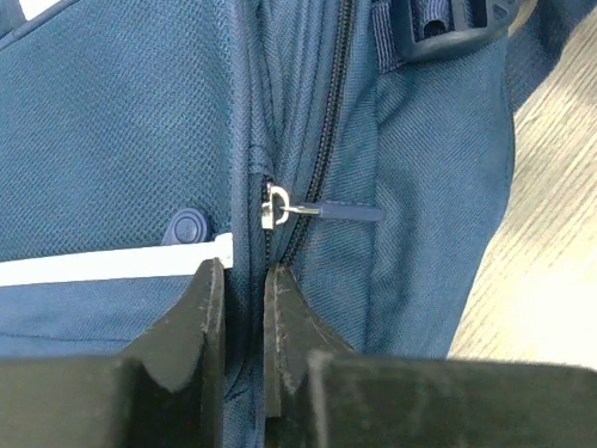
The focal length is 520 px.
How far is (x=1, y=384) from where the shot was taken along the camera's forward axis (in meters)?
0.032

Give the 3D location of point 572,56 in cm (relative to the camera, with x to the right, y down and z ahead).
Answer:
(11.5, -7.1, 22.6)

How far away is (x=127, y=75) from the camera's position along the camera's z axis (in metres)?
0.169

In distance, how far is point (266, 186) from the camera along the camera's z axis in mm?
144

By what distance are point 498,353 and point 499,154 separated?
0.096 metres

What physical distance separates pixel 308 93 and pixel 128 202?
68 mm

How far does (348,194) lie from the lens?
0.168 meters

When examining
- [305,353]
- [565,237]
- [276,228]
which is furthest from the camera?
[565,237]

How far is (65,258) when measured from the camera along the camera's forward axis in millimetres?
176

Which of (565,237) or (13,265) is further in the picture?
(565,237)

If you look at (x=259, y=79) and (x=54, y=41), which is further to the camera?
(x=54, y=41)

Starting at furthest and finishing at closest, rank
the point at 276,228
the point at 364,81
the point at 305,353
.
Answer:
the point at 364,81, the point at 276,228, the point at 305,353

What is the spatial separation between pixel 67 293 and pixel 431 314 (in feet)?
0.414

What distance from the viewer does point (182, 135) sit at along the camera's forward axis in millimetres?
158

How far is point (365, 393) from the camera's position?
1.34 inches

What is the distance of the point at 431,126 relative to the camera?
0.604 ft

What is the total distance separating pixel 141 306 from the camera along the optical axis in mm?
161

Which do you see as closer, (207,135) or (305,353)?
(305,353)

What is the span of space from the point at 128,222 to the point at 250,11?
0.077 meters

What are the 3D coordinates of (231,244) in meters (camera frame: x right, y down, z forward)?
(-0.020, 0.006, 0.147)

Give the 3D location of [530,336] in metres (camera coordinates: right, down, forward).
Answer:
(0.099, 0.048, 0.232)

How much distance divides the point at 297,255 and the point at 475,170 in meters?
0.072

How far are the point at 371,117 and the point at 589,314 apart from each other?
130 millimetres
